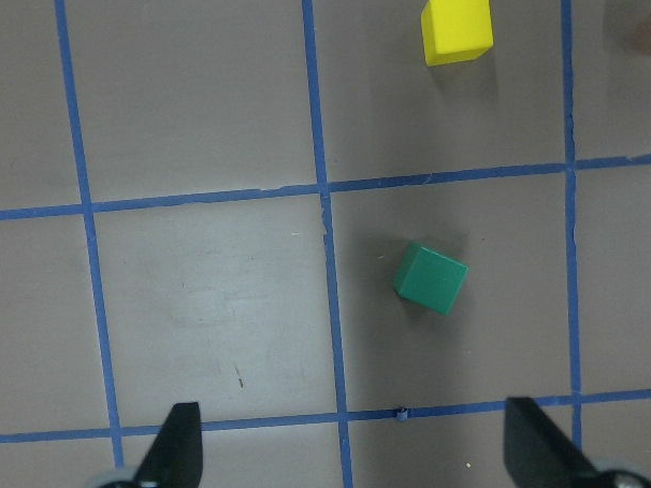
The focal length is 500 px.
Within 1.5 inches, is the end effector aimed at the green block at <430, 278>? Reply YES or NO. NO
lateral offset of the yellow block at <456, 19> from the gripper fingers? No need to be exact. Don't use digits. right by four inches
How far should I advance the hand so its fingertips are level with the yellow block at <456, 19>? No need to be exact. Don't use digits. eleven inches
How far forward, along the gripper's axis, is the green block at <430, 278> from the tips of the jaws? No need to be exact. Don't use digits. eleven inches
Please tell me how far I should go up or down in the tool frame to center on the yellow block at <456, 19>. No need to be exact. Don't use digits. up by eight inches
